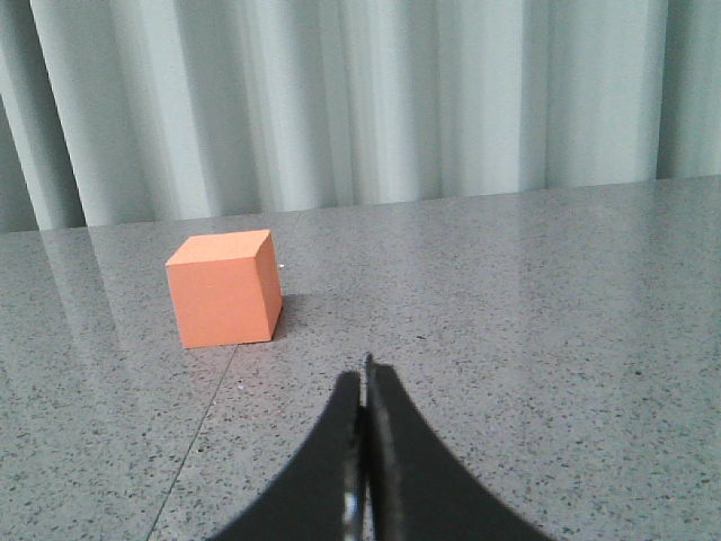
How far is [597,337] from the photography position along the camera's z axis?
13.60 inches

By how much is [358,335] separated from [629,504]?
0.191 meters

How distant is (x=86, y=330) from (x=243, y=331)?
0.441 ft

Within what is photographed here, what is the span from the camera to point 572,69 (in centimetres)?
67.3

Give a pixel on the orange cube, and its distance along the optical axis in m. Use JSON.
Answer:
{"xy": [227, 287], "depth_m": 0.367}

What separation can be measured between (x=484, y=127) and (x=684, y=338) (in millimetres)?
417

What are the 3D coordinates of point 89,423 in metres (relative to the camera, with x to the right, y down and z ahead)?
(-0.146, 0.091, 0.306)

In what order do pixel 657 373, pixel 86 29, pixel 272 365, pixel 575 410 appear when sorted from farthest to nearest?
pixel 86 29 > pixel 272 365 > pixel 657 373 > pixel 575 410

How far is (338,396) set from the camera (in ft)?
0.326

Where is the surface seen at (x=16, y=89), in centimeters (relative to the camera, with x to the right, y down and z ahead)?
(-40.2, -19.8, 66.1)

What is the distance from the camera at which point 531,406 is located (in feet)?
0.940

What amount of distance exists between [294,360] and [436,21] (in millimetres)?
489

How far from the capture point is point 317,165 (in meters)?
0.705

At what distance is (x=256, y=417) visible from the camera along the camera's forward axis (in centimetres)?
29.8

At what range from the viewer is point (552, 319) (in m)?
0.370

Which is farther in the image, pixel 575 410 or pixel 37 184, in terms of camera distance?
pixel 37 184

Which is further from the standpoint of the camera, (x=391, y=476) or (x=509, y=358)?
(x=509, y=358)

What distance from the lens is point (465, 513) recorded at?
2.57 inches
